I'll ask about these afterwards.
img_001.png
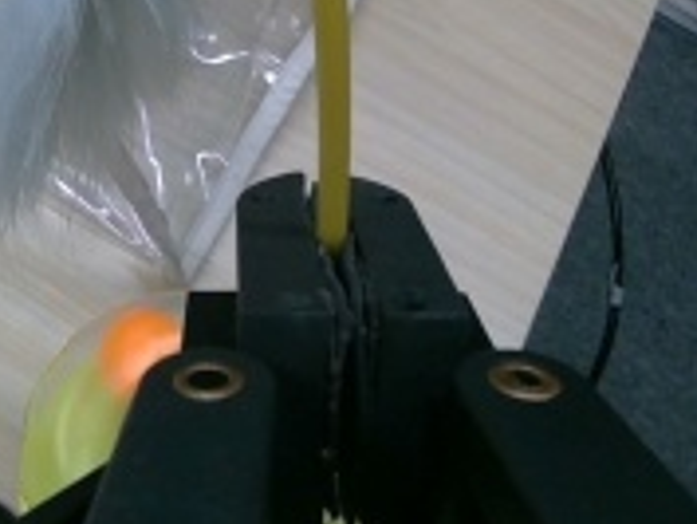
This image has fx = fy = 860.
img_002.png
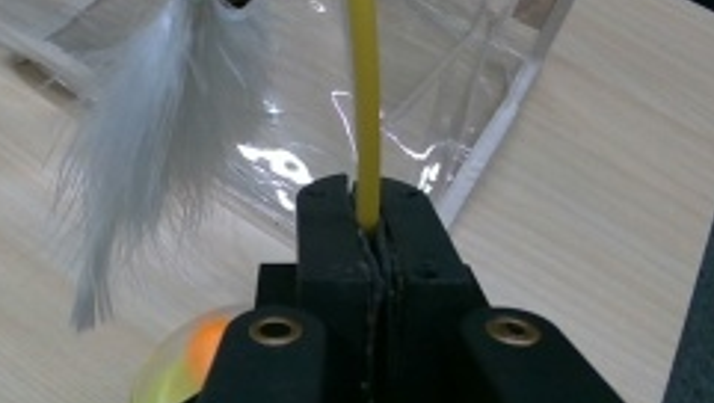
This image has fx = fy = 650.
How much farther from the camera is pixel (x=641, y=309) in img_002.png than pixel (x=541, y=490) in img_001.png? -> 10.8in.
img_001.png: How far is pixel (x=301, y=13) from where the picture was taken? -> 14.1in.
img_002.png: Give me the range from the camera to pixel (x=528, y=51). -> 15.7in.
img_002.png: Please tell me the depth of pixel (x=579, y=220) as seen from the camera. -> 14.0in.
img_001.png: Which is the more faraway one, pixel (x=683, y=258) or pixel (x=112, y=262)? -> Pixel (x=683, y=258).
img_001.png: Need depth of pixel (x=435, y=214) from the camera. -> 13.9in.
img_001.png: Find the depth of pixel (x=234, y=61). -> 13.6in.
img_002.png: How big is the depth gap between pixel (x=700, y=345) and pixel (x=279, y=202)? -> 29.1in.
